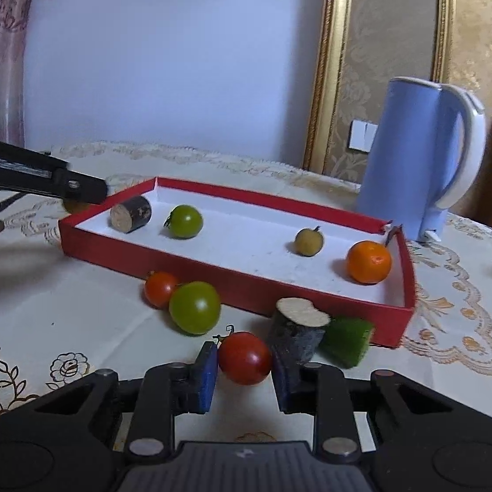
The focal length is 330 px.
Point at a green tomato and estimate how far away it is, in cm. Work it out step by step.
Pixel: (194, 304)
Edges: (181, 285), (210, 329)
Apparent size = sqrt((210 - 181)^2 + (329 - 285)^2) = 53 px
Physical size ≈ 3.5 cm
Distance = focal length * physical size / apparent size = 330 * 3.5 / 53 = 21.8 cm
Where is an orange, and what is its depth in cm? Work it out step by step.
Pixel: (368, 258)
Edges: (369, 240), (369, 284)
Apparent size = 284 - 240 = 44 px
Physical size ≈ 4.1 cm
Distance = focal length * physical size / apparent size = 330 * 4.1 / 44 = 30.7 cm
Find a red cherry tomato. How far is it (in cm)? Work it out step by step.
Pixel: (160, 284)
Edges: (150, 304), (167, 272)
Apparent size = sqrt((167 - 150)^2 + (304 - 272)^2) = 36 px
Physical size ≈ 2.6 cm
Distance = focal length * physical size / apparent size = 330 * 2.6 / 36 = 23.8 cm
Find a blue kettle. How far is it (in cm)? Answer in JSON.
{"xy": [419, 171], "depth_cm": 39.2}
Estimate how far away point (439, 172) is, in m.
0.381
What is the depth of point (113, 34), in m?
0.926
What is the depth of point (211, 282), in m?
0.242
